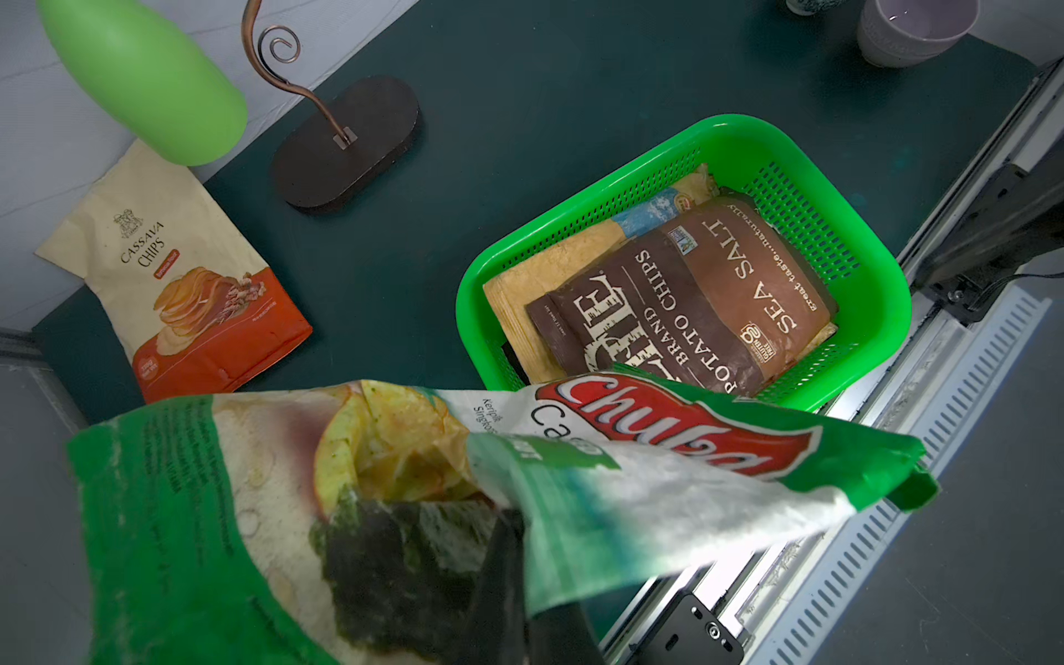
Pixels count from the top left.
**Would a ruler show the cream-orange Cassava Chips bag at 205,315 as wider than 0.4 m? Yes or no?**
No

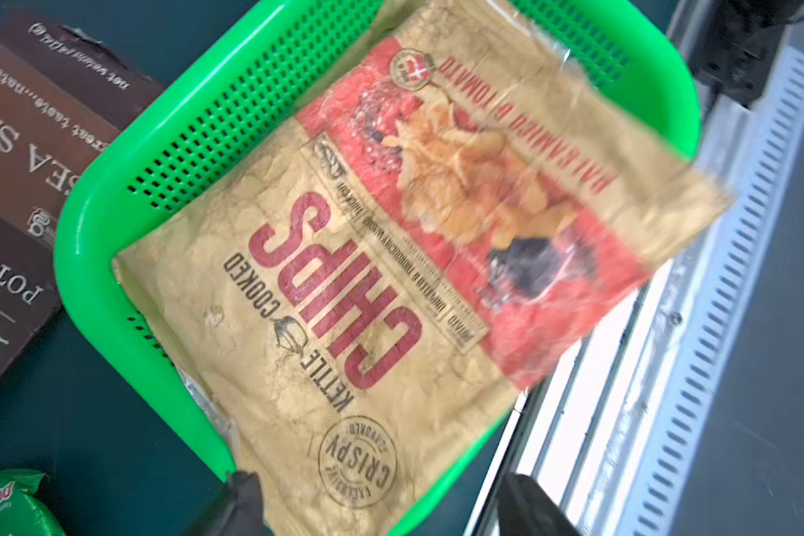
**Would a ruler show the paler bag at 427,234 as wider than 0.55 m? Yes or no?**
No

